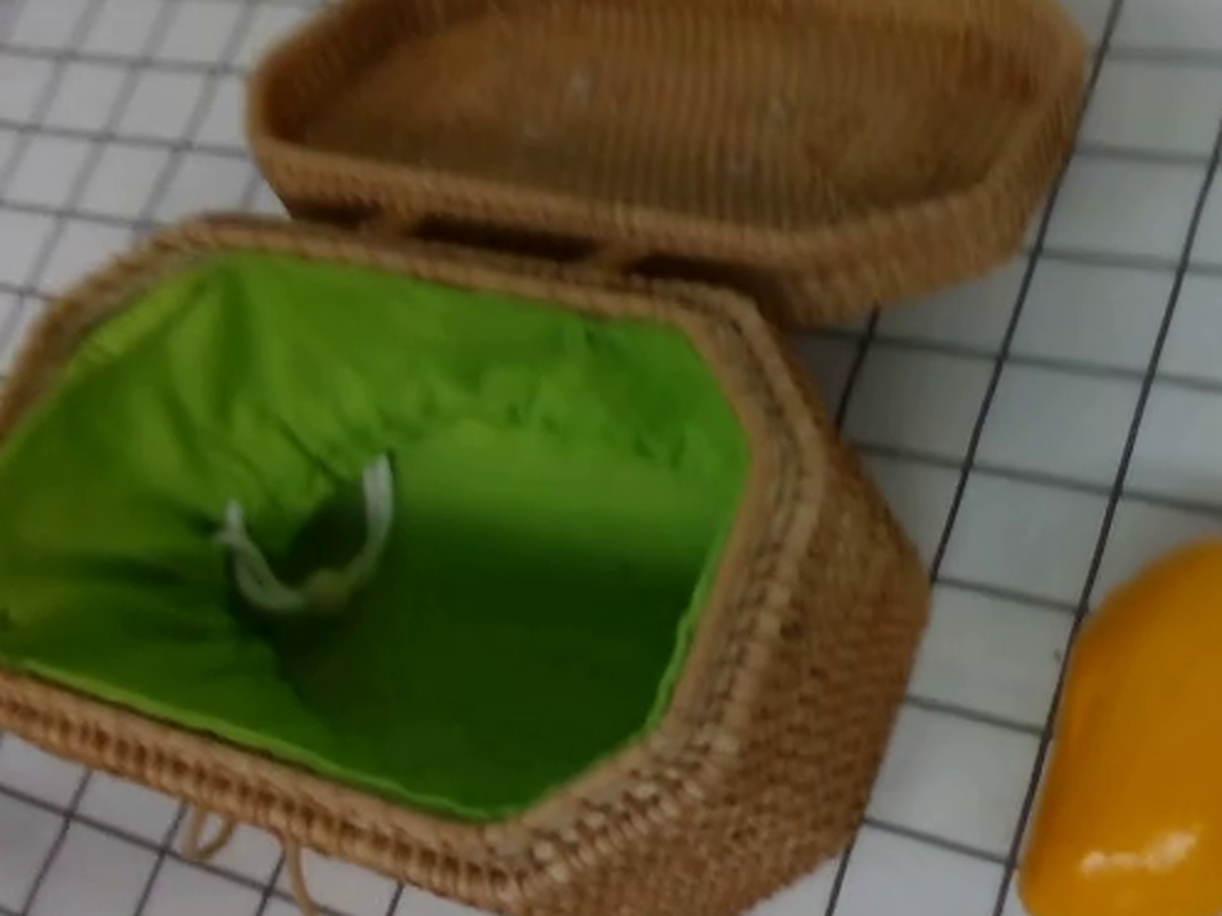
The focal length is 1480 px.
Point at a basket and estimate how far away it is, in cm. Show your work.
Pixel: (820, 134)
Edges: (250, 137), (1072, 137)
Apparent size = 1072 − 250 = 822 px
Actual size ≈ 26.7 cm
Distance = focal length × actual size ÷ apparent size = 1480 × 26.7 ÷ 822 = 48.1 cm
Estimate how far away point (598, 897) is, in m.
0.36
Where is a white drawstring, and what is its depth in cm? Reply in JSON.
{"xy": [327, 591], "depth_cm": 51.2}
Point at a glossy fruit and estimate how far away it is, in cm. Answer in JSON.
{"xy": [1198, 690], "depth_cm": 38.0}
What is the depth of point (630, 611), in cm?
47.6
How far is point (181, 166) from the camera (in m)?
0.64
